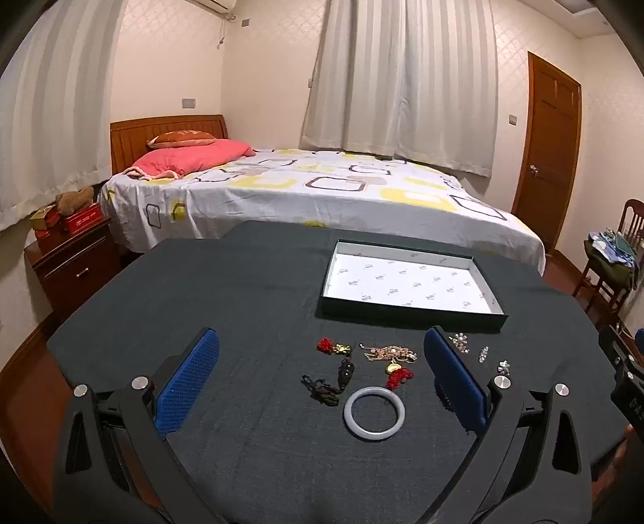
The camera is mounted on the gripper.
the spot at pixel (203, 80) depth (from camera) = 158 centimeters.
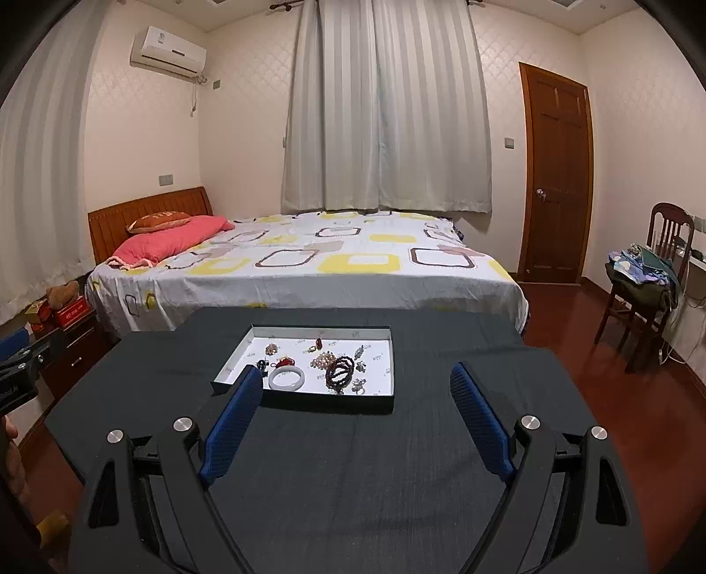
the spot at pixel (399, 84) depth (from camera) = 156 centimeters.
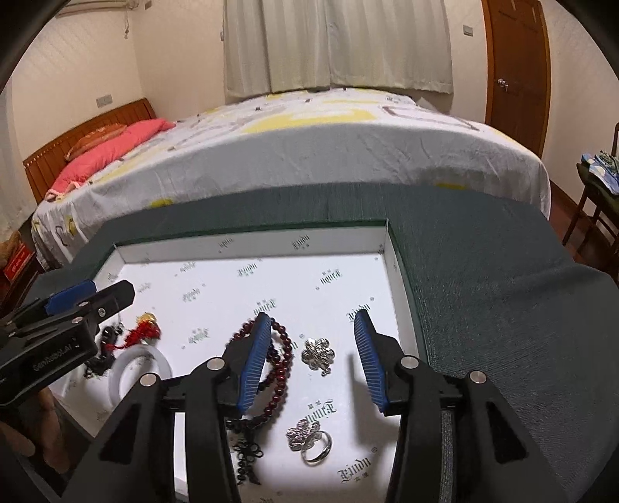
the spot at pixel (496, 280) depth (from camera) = 17 centimeters.
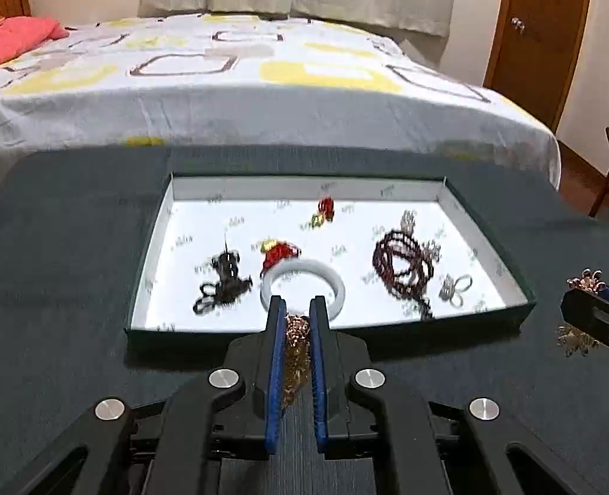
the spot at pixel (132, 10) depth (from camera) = 150 centimeters.
